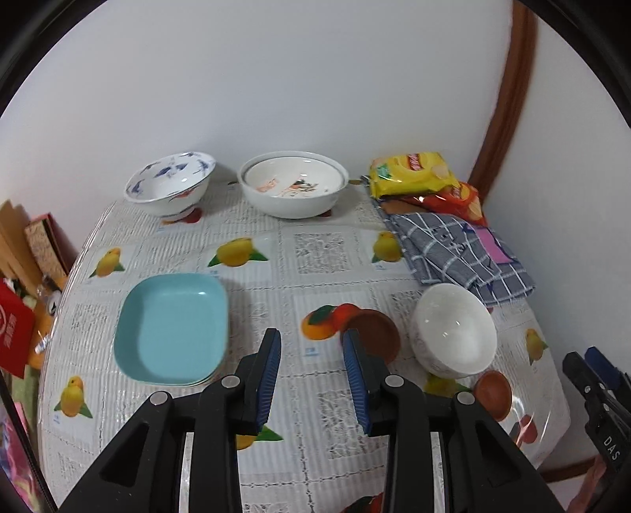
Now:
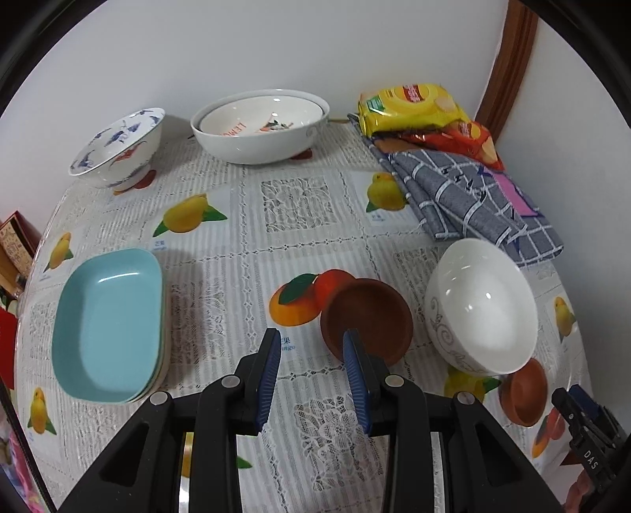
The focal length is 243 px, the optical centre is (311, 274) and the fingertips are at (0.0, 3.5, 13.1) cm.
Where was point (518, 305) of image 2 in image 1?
[482, 332]
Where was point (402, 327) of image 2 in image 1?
[394, 345]
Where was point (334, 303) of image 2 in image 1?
[346, 326]
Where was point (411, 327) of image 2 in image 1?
[400, 345]
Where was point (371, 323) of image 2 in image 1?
[372, 340]
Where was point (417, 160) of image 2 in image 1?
[412, 223]
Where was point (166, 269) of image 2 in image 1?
[226, 293]
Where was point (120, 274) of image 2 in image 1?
[185, 292]
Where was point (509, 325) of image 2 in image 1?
[475, 346]
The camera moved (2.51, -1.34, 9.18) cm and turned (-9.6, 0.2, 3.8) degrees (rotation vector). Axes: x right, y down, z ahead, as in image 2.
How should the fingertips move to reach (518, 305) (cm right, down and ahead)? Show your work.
In image 1: (482, 332)
Lens distortion: too large to triangulate
Estimated depth ≈ 16.7 cm
Right of the camera ≈ 19.7 cm
Down from the camera ≈ 2.9 cm
Offset = (right, down, depth) - fingertips = (19.7, 2.9, 16.7) - (0.0, 3.5, 13.1) = (19.7, -0.6, 3.6) cm
Between the fingers? no
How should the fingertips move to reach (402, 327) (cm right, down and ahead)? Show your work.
In image 1: (394, 345)
Lens distortion: too large to triangulate
Estimated depth ≈ 17.4 cm
Right of the camera ≈ 7.0 cm
Down from the camera ≈ 4.0 cm
Offset = (right, down, depth) - fingertips = (7.0, 4.0, 17.4) - (0.0, 3.5, 13.1) = (7.0, 0.5, 4.3) cm
Between the fingers? no
